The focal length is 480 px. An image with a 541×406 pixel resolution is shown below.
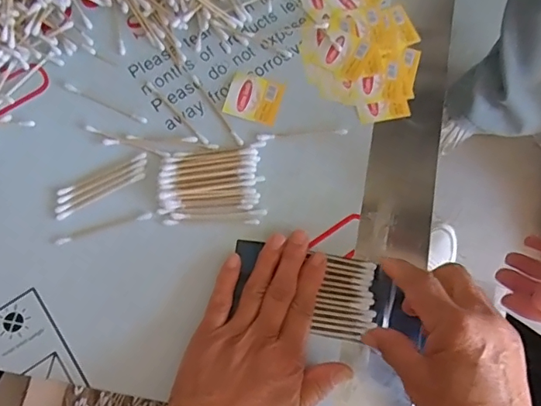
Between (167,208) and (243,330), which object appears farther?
(167,208)

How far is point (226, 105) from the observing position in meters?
0.393

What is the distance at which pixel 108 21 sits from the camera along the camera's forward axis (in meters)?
0.411

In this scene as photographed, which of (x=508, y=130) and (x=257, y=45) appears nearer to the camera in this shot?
(x=257, y=45)

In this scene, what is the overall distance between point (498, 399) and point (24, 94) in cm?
40.1

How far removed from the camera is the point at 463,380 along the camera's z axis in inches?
10.52

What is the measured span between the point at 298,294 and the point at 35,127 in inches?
9.55

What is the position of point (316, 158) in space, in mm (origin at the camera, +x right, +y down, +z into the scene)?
(37, -36, 388)

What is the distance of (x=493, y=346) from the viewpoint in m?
0.274

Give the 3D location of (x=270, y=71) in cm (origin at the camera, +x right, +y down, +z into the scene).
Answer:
(0.0, -11.1, 40.6)

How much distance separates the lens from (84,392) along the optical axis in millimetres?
741

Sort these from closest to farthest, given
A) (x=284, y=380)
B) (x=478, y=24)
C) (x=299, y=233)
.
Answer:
1. (x=284, y=380)
2. (x=299, y=233)
3. (x=478, y=24)

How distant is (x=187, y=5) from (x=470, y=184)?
2.127ft

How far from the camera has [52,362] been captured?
344 millimetres

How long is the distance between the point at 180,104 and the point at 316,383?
0.784 ft

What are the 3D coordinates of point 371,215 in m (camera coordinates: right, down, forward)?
(0.080, 0.009, 0.379)

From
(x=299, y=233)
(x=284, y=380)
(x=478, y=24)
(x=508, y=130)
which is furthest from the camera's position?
(x=478, y=24)

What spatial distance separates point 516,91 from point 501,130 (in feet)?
0.232

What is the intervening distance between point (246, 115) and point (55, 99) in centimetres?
15.6

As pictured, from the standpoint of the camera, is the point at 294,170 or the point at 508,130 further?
the point at 508,130

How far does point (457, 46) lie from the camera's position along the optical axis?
1.005 meters

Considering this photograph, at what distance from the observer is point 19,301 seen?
35.2 cm

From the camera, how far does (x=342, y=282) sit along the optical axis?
36.0cm
